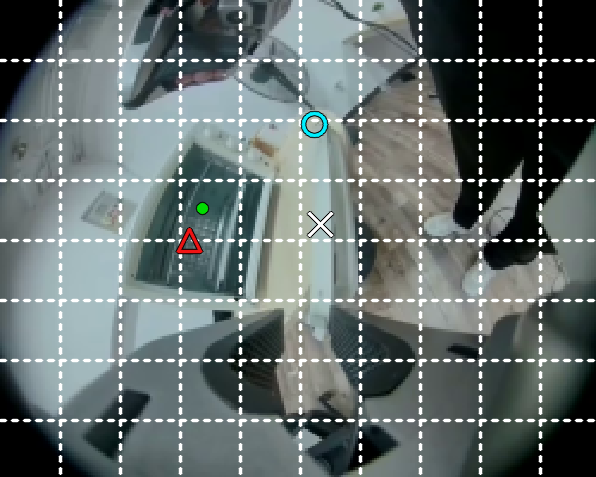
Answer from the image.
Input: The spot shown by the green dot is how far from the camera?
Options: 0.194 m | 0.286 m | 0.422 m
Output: 0.422 m
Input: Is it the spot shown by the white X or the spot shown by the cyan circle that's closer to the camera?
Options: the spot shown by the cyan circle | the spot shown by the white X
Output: the spot shown by the white X
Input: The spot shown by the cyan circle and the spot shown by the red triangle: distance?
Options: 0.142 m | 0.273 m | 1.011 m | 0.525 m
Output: 0.525 m
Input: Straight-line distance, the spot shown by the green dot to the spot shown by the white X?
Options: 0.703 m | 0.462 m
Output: 0.462 m
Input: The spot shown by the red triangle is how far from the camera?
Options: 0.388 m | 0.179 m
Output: 0.388 m
